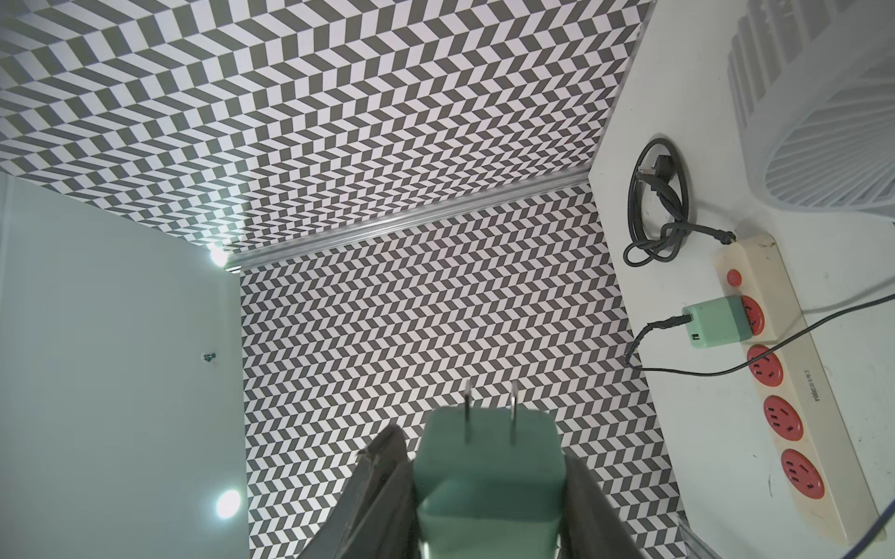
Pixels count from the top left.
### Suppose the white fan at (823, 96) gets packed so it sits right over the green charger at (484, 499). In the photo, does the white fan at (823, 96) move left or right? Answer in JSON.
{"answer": "left"}

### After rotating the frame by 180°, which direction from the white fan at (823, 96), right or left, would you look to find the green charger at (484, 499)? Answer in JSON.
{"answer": "right"}

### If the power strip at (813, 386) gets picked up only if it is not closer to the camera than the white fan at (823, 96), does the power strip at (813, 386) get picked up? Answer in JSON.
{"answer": "yes"}

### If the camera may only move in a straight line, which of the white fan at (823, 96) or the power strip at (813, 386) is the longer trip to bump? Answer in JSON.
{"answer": "the power strip"}

